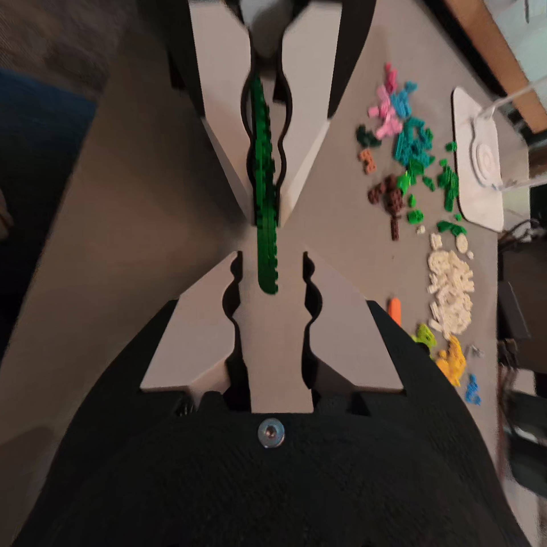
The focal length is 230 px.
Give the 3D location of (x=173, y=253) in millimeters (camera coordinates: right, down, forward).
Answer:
(-66, -13, 152)

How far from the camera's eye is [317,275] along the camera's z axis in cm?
10.8

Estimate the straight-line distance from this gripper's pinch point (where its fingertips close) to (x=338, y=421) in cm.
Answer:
11.3

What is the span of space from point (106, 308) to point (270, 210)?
0.366ft

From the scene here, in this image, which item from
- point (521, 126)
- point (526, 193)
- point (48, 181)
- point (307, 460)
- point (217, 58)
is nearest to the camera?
point (307, 460)

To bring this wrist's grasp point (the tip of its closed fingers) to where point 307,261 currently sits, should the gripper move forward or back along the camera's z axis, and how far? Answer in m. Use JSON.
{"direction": "back", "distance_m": 0.027}

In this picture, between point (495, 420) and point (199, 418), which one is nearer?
point (199, 418)

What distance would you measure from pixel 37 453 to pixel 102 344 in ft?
0.184

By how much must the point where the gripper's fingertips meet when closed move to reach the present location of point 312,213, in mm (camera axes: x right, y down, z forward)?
(37, -42, 60)

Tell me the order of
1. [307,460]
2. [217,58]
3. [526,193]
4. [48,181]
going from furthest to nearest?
[526,193]
[48,181]
[217,58]
[307,460]

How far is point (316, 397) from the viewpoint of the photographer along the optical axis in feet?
0.643

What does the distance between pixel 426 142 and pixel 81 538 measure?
0.425 meters

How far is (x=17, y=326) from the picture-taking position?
0.114 m

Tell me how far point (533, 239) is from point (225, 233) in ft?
2.187

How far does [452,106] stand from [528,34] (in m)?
0.303

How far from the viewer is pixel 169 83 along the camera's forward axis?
15.9 centimetres

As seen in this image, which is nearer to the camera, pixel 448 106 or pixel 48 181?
pixel 48 181

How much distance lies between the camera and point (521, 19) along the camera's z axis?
1.431ft

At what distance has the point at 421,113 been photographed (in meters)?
0.322

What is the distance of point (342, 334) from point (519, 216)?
2.142 ft

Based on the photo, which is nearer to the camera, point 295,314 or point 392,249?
point 295,314

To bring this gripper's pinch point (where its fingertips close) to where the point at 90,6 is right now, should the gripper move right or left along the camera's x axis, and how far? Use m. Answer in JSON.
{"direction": "left", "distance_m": 0.593}

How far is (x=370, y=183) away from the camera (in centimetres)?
25.7

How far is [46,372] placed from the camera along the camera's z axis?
118 millimetres

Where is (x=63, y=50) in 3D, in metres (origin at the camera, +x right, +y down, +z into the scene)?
(-0.639, -0.679, 0.700)

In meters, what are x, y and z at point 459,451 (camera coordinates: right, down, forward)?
(0.041, 0.039, 0.050)

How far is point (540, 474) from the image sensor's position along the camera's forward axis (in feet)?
1.106
